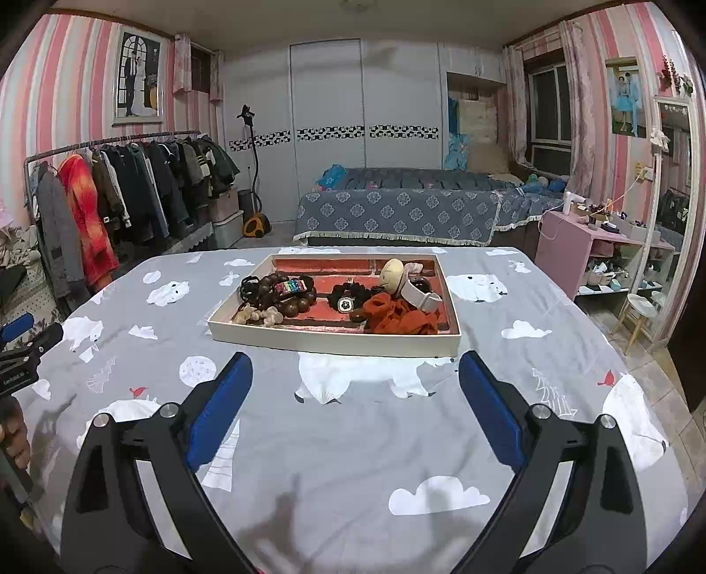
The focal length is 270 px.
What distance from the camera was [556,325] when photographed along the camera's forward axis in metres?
0.32

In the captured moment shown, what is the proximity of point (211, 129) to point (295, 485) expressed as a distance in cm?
394.1

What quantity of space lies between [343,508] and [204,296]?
440 millimetres

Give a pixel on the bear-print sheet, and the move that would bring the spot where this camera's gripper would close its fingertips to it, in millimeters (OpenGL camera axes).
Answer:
[353,450], offset (-1, -110, -75)

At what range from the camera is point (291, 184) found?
3.45 meters

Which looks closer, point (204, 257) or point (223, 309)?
point (223, 309)

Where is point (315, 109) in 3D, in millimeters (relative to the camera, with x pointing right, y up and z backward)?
(-474, 2203, -2985)

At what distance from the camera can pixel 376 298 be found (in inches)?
14.12

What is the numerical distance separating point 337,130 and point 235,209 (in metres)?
1.63

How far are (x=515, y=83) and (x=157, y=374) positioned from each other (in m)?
3.84

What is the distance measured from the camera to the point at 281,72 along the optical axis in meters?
2.71

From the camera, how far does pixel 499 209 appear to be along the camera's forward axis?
5.039 feet

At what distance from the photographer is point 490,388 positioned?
7.8 centimetres

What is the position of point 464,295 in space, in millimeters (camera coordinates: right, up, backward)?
(181, -24, -416)

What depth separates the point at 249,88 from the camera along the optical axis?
2.81 meters

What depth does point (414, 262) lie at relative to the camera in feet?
1.64

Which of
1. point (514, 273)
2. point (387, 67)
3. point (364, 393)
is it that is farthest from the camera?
point (387, 67)

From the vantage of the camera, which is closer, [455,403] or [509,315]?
[455,403]
